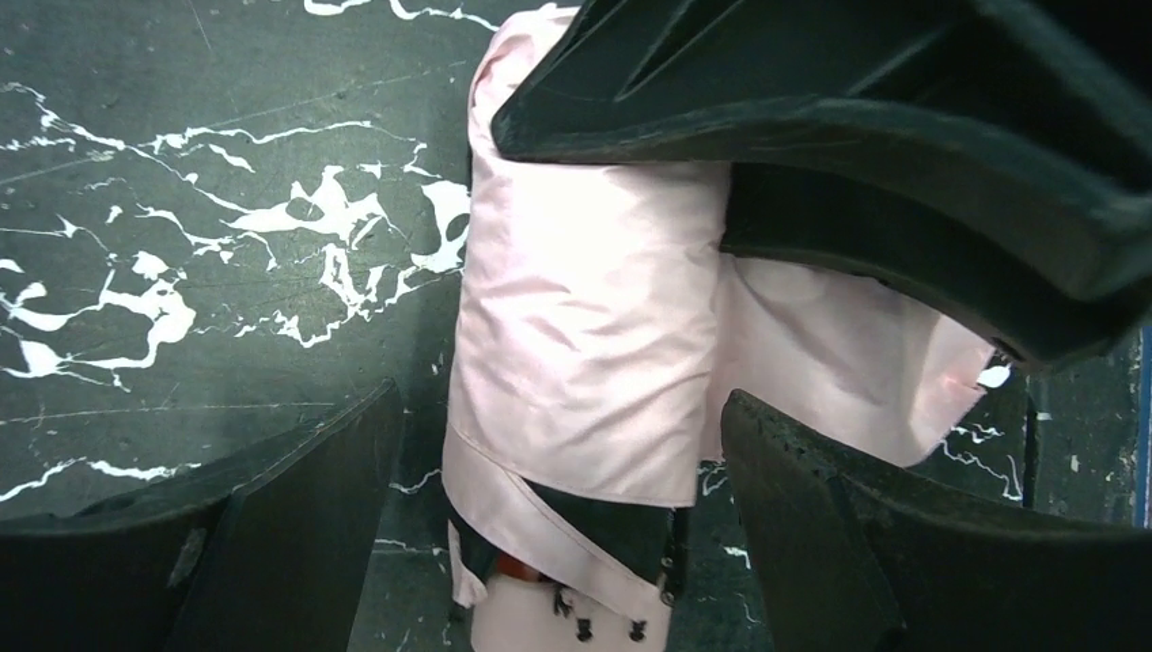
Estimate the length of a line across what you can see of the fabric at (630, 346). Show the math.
Physical size ≈ 9.0 cm
Endpoints: (478, 534), (722, 233)
Apparent size = √((722 - 478)² + (534 - 233)²) = 387 px
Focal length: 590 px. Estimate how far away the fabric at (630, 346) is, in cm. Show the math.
Distance from the camera = focal length × physical size / apparent size = 590 × 9.0 / 387 = 13.7 cm
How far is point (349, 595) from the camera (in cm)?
11.8
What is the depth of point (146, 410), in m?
0.153
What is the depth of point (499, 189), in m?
0.136
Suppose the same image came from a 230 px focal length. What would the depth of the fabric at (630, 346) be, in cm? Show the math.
Distance from the camera = focal length × physical size / apparent size = 230 × 9.0 / 387 = 5.3 cm
